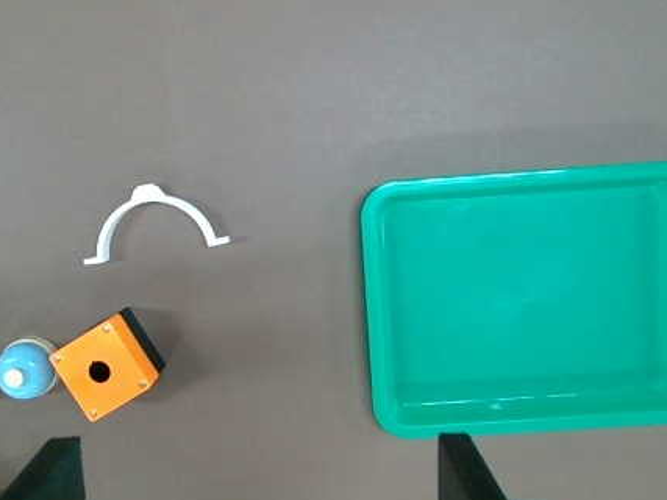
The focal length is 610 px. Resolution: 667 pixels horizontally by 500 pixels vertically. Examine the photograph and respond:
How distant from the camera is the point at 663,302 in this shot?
640mm

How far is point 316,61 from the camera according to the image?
60.4cm

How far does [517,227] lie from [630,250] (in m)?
0.118

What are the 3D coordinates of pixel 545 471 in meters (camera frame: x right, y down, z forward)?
(0.226, 0.236, 0.665)

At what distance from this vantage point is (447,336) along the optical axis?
644mm

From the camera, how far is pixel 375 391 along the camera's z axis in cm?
62.5

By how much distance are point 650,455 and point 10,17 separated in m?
0.812

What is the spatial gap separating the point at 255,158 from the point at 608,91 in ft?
1.187

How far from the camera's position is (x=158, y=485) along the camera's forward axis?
0.661 metres

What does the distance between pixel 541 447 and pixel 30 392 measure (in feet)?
1.766

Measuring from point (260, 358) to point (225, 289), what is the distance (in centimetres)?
8.2

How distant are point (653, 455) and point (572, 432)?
9.0 cm

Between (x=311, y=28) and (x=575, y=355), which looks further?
(x=575, y=355)

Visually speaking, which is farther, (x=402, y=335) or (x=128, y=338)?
(x=402, y=335)

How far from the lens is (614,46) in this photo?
23.90 inches

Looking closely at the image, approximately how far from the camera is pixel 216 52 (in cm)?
60.0

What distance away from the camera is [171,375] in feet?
2.115

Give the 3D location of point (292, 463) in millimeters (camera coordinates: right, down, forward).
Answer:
(-45, 230, 660)

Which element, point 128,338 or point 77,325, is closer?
point 128,338

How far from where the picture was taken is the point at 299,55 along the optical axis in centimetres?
60.2

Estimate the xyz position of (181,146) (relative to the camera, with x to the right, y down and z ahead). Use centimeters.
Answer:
(-15.7, -10.7, 61.2)
